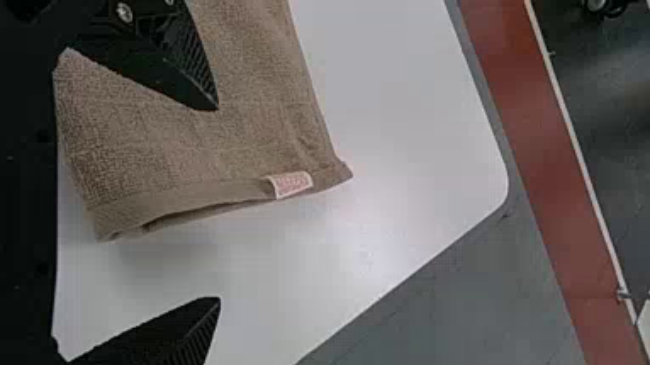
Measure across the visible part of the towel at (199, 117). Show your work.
Physical size ≈ 17.0 cm
Endpoints: (69, 166), (309, 76)
Size in pixels = √((309 − 69)² + (166 − 76)²) = 256 px
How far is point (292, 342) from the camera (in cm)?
25.3
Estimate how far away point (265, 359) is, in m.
0.24
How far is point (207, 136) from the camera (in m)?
0.24
